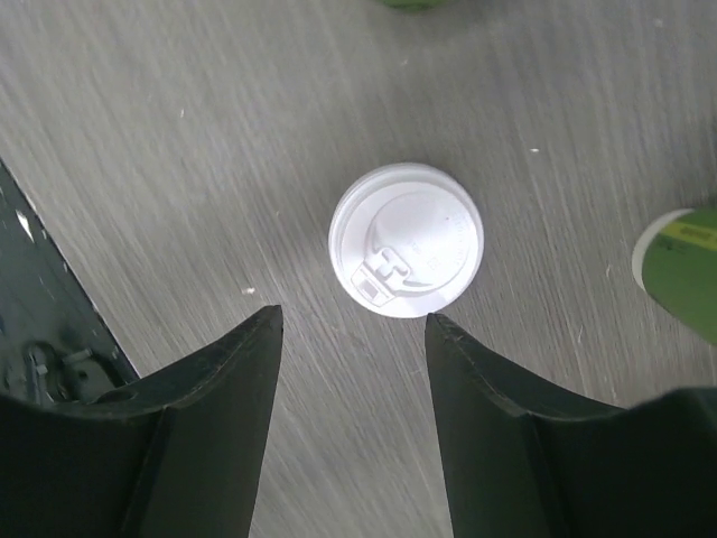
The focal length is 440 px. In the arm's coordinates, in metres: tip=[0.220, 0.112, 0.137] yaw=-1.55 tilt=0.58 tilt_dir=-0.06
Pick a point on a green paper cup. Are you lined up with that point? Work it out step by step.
Green paper cup: pixel (676, 251)
Going straight down, the gripper lands at: (345, 247)
Offset right in the image: about 0.183 m
Offset up in the image: about 0.001 m
Image right, in the arm's axes = (cos(yaw), sin(yaw)) = (cos(-1.55), sin(-1.55)) = (0.021, -1.000)
Image up, in the arm's axes = (-sin(yaw), cos(yaw)) = (1.000, 0.021)
Move = offset right * image right + offset up * image up = 0.183 * (0.021, -1.000) + 0.001 * (1.000, 0.021) = (0.005, -0.183) m
Target = tip + move = (0.220, 0.112) + (0.005, -0.183) = (0.225, -0.071) m
Length of the move = sqrt(0.005^2 + (-0.183)^2) = 0.183 m
Lined up (within 0.02 m)? 0.183 >= 0.02, so no
